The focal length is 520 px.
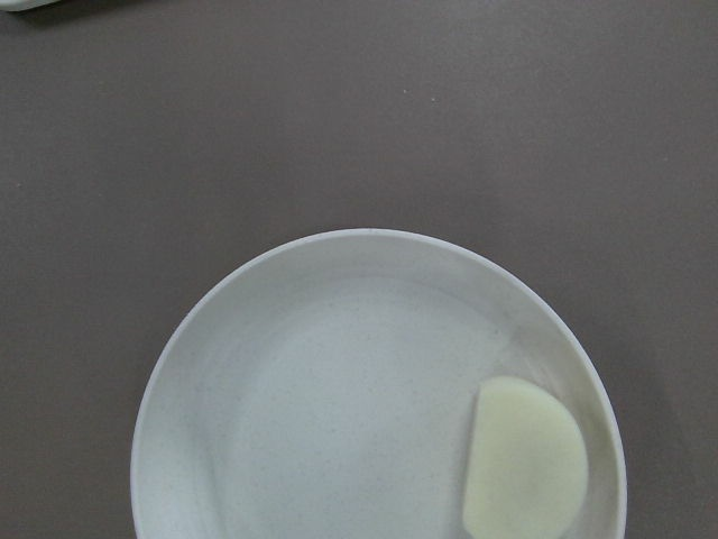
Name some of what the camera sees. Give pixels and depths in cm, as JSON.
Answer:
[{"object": "bun", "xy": [528, 472], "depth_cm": 21.8}, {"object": "plate", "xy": [224, 304], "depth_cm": 23.1}]

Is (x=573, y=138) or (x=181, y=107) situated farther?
(x=181, y=107)

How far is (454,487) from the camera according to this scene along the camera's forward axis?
22.3 centimetres

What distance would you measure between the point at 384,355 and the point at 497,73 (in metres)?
0.146

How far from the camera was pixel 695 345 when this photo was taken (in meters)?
0.221

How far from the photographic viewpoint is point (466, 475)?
223 mm

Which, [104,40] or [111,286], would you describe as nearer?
[111,286]

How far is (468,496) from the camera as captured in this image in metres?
0.222

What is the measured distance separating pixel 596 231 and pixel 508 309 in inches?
2.25

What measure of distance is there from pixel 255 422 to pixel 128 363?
0.072m

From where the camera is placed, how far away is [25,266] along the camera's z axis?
0.271 metres

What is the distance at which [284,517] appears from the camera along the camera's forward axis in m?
0.231

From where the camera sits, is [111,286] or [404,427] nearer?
[404,427]

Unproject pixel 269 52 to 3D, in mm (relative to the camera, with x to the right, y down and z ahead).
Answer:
(-47, -113, 271)

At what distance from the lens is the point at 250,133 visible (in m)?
0.265

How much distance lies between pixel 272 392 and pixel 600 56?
222 millimetres

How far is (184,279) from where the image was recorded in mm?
258

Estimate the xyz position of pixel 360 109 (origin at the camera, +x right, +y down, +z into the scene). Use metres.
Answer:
(0.000, -0.079, 0.259)
